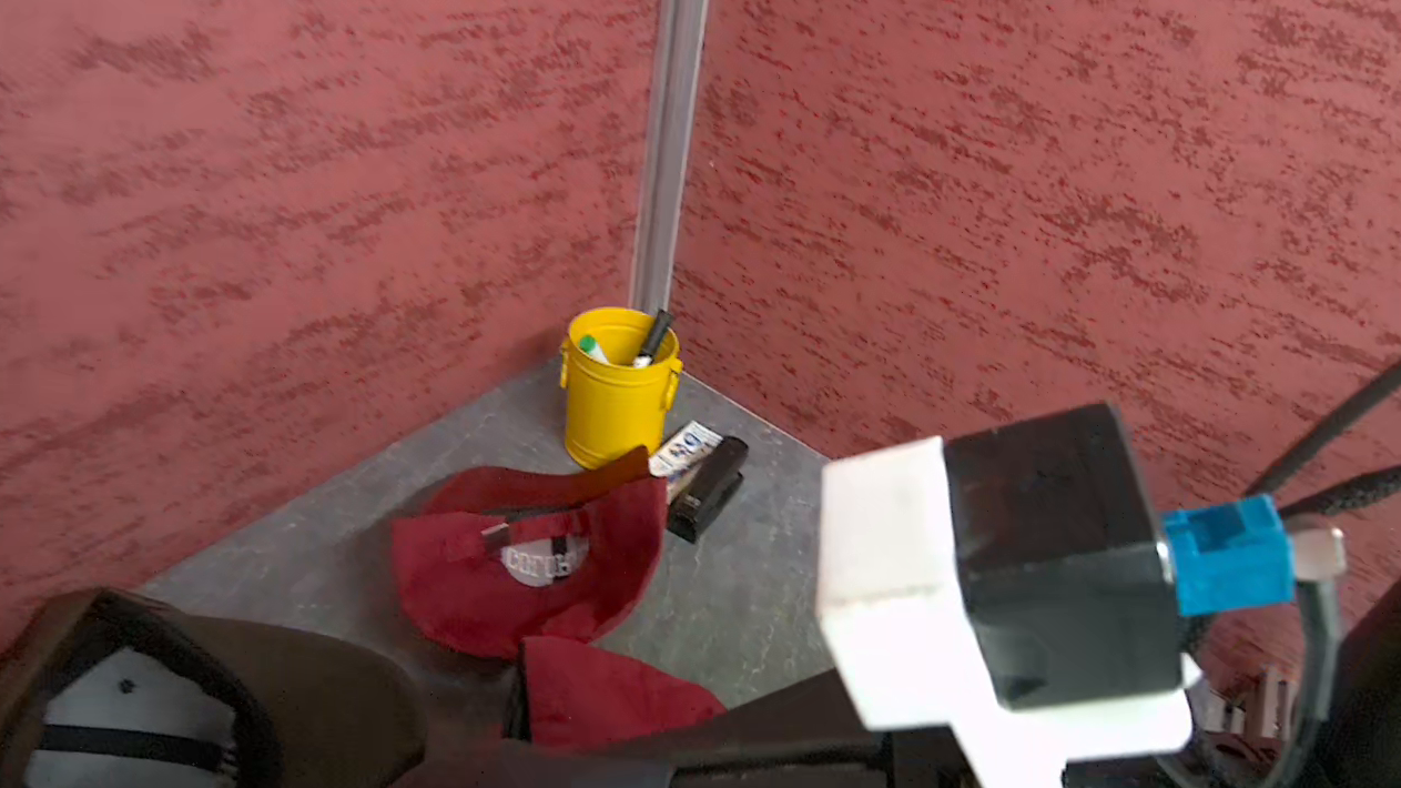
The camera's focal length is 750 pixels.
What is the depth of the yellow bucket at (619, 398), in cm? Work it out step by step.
Real size ≈ 9.9 cm
Edge pixels: (566, 388), (678, 388)
Size in the image = 678 − 566 = 112 px
Distance = focal length × real size / size in the image = 750 × 9.9 / 112 = 66.3 cm
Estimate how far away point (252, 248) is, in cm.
49.0
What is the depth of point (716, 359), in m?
0.904
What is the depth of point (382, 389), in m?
0.637
